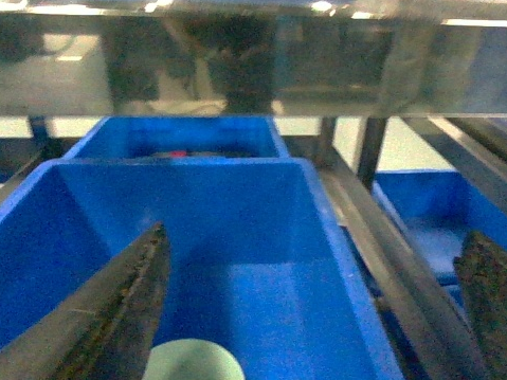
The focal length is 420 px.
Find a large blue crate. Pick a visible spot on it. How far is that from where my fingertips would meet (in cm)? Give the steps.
Where the fingertips would meet: pixel (314, 238), depth ≈ 10.1 cm
Large blue crate: pixel (121, 137), depth ≈ 89.8 cm
Forward = object depth - fingertip depth = 89.8 - 10.1 = 79.7 cm
Right of the fingertips ≈ -34.1 cm
Down from the fingertips ≈ -3.5 cm
Distance = √(forward² + right² + down²) = √(79.7² + (-34.1)² + (-3.5)²) = 86.8 cm
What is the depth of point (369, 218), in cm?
79.2
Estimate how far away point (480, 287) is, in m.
0.088
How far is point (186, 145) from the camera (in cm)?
103.2
